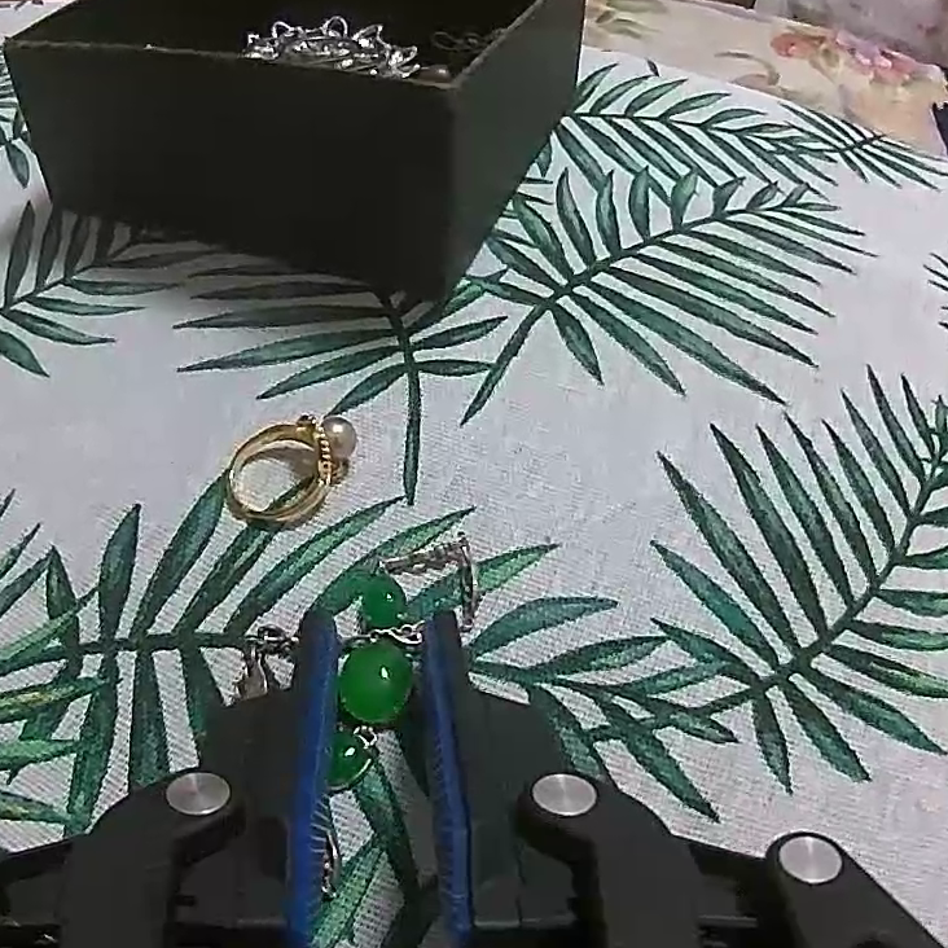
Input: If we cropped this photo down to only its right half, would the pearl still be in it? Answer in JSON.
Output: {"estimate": "no"}
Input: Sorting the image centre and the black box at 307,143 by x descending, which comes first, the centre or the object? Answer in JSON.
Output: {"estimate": "the centre"}
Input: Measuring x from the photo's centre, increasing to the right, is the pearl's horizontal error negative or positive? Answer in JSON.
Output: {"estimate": "negative"}
